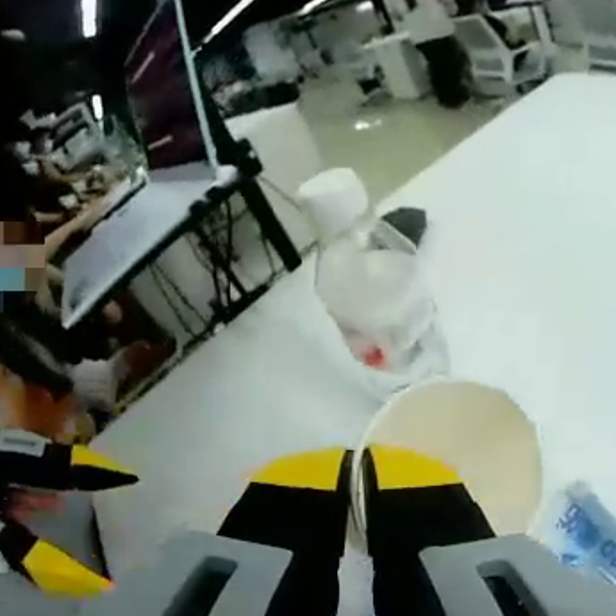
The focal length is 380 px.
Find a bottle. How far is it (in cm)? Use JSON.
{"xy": [372, 283], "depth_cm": 18.6}
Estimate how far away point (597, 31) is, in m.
1.718
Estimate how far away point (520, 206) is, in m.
0.407
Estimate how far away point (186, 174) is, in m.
0.463
